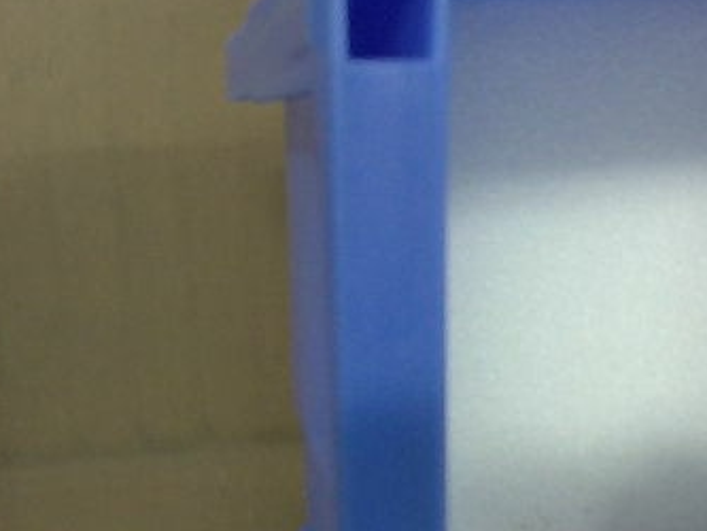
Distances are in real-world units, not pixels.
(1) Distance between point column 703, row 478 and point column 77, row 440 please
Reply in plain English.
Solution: Approximately 18.1 cm.
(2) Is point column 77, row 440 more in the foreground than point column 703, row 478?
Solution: no
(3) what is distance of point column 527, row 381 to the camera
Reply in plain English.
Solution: It's 21.4 cm away.
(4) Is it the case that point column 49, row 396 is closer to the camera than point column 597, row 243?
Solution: no
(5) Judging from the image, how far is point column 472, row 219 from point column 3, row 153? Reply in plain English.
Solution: I'd say 15.0 cm.
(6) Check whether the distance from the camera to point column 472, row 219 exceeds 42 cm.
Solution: no
